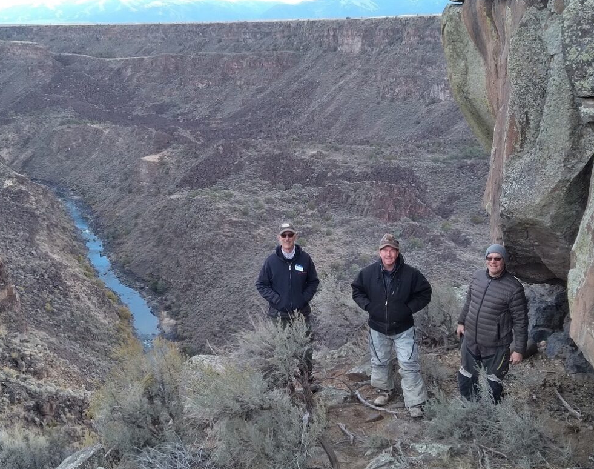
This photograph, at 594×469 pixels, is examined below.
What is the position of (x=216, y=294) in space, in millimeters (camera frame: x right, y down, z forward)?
(-2761, 2066, 19660)

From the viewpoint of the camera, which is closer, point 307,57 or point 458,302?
point 458,302

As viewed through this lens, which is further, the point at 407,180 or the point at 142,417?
the point at 407,180

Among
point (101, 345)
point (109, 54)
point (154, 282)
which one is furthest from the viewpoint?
point (109, 54)

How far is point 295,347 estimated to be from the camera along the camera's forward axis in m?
5.09

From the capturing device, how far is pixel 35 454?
266 inches

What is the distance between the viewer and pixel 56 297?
57.3 ft

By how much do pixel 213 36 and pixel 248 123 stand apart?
19.0m

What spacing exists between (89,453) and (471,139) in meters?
31.1

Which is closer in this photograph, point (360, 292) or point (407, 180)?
point (360, 292)

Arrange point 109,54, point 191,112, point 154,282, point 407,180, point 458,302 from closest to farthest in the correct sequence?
point 458,302 < point 154,282 < point 407,180 < point 191,112 < point 109,54

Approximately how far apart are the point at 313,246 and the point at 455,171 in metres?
11.0

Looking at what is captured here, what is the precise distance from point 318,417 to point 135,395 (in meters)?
1.81

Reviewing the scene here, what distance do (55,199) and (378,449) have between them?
29254 mm

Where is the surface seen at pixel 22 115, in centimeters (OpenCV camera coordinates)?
(-2254, -978, 4730)

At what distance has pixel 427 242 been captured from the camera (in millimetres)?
20754

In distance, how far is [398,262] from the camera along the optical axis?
4.96 metres

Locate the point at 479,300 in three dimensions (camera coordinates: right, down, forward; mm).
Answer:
(1459, 529, 4556)

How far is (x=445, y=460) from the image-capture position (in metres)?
4.27

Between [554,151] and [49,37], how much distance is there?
76.3 metres

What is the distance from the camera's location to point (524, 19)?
4.42m

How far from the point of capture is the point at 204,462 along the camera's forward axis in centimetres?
484

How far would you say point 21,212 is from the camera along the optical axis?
2379 cm
